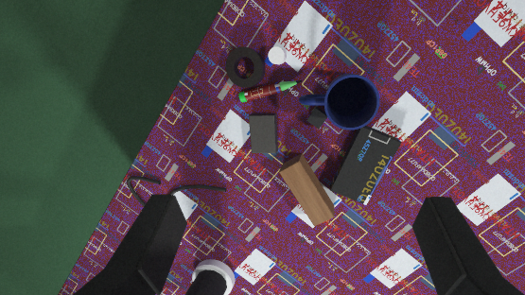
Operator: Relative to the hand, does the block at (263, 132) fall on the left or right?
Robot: left
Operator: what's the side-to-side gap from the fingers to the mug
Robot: 7.9 centimeters to the right
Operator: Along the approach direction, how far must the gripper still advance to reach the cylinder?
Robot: approx. 34.5 centimeters
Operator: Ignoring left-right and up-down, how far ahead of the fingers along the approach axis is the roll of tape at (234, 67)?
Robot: approx. 34.9 centimeters
